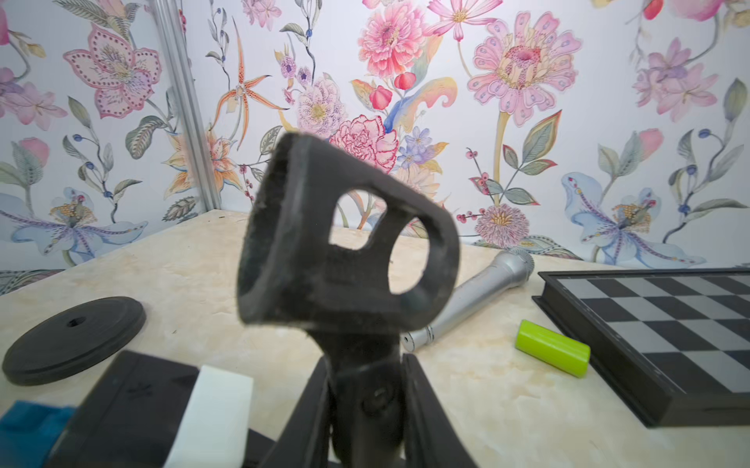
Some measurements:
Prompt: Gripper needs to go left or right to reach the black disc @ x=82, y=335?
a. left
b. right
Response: a

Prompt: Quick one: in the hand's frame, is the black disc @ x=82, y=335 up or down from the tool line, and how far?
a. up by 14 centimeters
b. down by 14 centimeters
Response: b

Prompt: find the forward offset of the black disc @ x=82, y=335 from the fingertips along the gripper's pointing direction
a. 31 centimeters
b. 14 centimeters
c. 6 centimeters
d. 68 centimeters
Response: b

